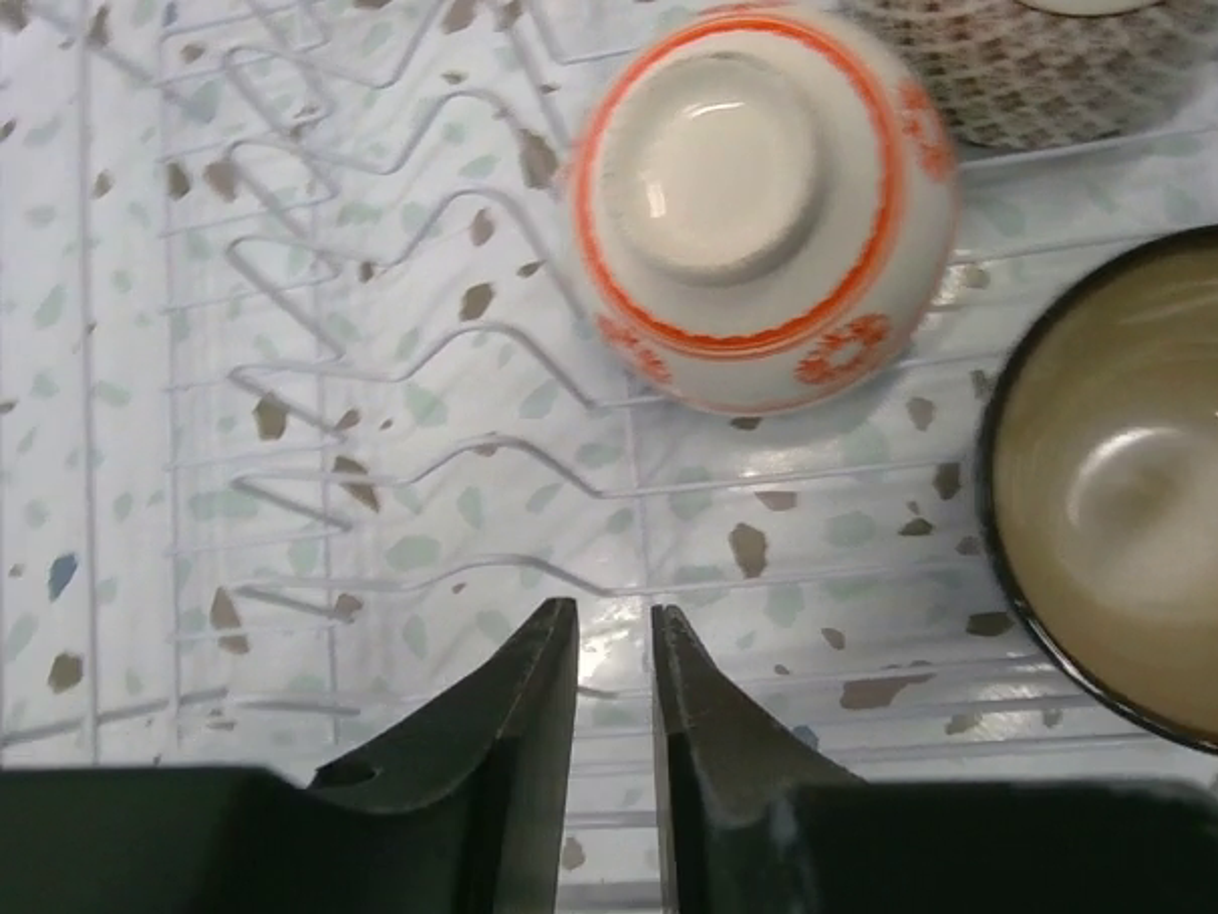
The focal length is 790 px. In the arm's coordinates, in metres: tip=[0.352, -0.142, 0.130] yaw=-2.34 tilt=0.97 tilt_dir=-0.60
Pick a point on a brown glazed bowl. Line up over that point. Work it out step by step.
Brown glazed bowl: at (1134, 453)
Where the gripper would land: (709, 601)
Gap right in the picture ≈ 0.121 m
Gap up in the picture ≈ 0.042 m
Picture right, in the arm's axes = (cos(yaw), sin(yaw)) = (cos(-2.34), sin(-2.34)) = (-0.696, -0.718)
Picture up, in the arm's axes = (-sin(yaw), cos(yaw)) = (0.718, -0.696)
Move = gap right * picture right + gap up * picture up = 0.121 * (-0.696, -0.718) + 0.042 * (0.718, -0.696) = (-0.054, -0.116) m
New position = tip + move = (0.352, -0.142) + (-0.054, -0.116) = (0.298, -0.258) m
Length of the move = sqrt((-0.054)^2 + (-0.116)^2) = 0.128 m
Lined up already (within 0.02 m)? 0.128 >= 0.02, so no
